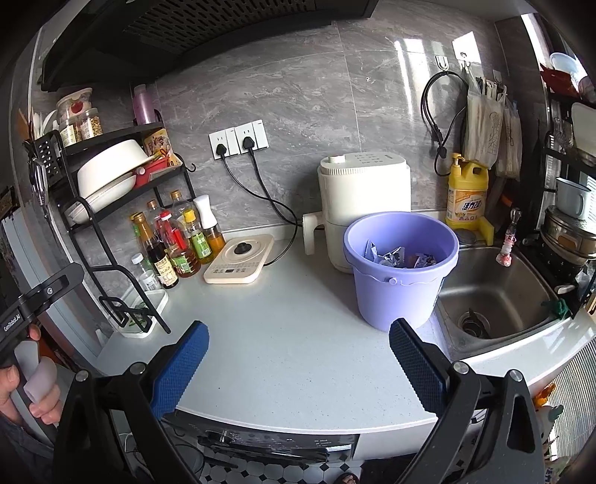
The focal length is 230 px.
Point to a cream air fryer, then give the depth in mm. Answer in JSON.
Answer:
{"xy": [363, 201], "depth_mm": 427}

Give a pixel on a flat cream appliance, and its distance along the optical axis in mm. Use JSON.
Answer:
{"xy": [240, 264], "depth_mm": 624}

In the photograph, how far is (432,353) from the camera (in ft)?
0.236

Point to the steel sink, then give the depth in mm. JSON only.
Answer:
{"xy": [491, 294], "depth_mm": 529}

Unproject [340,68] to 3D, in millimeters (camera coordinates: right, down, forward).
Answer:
(114, -503, 456)

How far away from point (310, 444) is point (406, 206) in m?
0.537

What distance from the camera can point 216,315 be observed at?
1.657 feet

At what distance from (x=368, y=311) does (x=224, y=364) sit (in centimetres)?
28.7

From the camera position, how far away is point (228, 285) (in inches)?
23.62

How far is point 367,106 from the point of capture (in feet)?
1.672

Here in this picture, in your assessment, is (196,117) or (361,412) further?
(196,117)

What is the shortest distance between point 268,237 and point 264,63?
1.781 feet

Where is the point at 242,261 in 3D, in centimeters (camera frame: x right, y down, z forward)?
(-15.7, 1.6, 63.8)

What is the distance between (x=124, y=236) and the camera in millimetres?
568

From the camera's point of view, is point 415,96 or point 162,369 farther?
point 415,96

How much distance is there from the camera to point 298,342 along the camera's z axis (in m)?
0.409

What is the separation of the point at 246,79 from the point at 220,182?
341 mm

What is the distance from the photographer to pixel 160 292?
1.947 feet

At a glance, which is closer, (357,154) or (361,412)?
(361,412)

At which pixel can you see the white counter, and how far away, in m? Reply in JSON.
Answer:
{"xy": [290, 350], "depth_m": 0.396}

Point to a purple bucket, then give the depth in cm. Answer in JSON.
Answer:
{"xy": [400, 275], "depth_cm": 27.6}

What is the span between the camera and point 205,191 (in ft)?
2.310

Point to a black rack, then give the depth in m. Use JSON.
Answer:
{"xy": [111, 208], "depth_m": 0.364}
